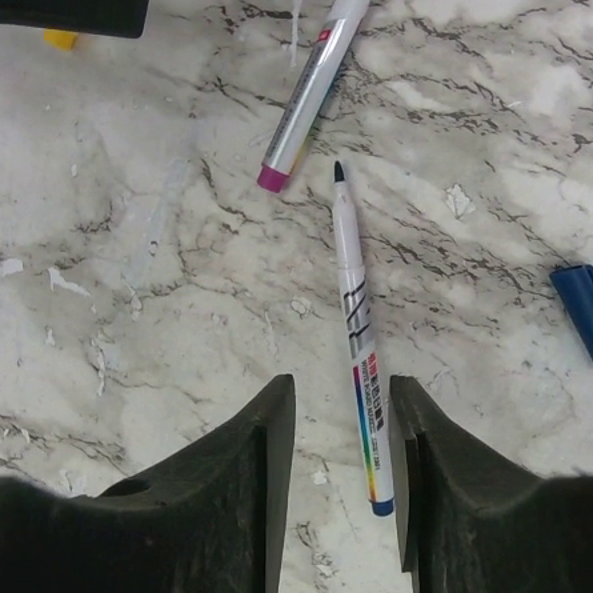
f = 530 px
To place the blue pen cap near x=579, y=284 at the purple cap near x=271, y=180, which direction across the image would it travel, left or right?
left

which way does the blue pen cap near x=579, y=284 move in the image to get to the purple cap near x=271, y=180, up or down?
up

